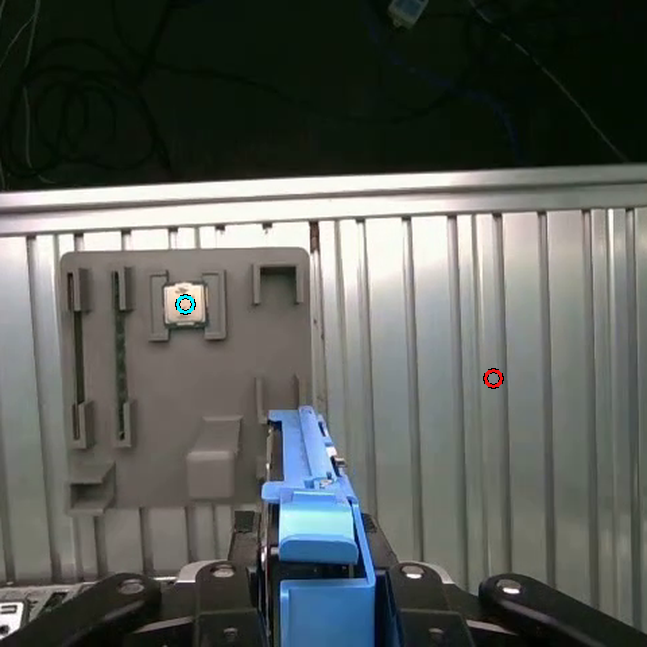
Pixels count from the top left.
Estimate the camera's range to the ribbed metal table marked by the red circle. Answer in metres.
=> Approximately 0.466 meters
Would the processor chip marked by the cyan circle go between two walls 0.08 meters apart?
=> Yes
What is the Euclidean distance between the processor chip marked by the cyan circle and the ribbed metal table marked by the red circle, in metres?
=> Approximately 0.274 meters
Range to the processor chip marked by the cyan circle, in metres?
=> Approximately 0.433 meters
